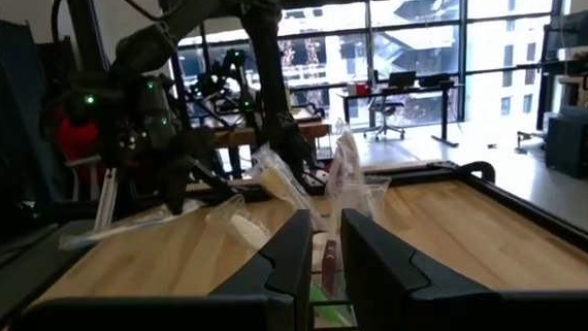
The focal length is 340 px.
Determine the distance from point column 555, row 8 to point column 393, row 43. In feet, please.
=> 6.9 feet
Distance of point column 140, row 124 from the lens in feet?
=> 1.6 feet
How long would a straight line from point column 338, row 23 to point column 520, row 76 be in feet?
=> 8.3 feet
